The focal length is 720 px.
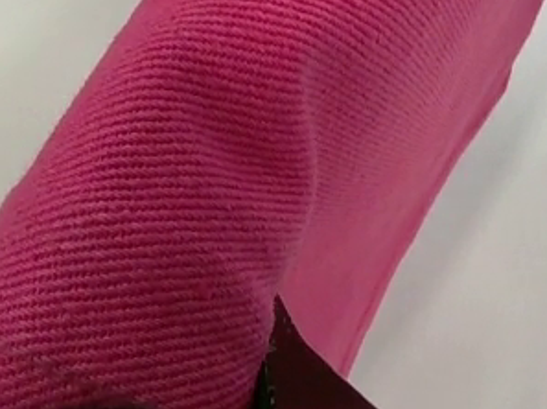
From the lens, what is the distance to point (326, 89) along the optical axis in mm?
101

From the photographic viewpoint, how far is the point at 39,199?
0.087 m

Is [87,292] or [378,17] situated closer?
[87,292]

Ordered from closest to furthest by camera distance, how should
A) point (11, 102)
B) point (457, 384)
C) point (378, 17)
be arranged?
point (378, 17)
point (457, 384)
point (11, 102)

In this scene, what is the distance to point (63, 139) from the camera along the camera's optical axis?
9.1cm

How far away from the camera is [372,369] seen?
0.406 meters

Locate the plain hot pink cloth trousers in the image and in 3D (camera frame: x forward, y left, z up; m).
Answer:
[302,56], at (0.096, -0.004, 0.020)

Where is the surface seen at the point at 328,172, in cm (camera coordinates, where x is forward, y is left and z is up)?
(11.2, -0.8, 0.5)

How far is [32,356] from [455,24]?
8.7 cm

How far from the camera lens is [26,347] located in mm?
79

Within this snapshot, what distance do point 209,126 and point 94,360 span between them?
0.103ft

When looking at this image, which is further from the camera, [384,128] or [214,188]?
[384,128]

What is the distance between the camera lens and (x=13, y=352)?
7.9cm

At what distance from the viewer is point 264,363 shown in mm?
95

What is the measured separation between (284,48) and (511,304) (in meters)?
0.357

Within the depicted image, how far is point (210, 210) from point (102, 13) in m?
0.478

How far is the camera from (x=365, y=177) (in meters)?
0.124

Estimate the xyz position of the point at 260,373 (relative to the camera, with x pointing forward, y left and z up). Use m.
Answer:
(0.093, 0.002, -0.021)
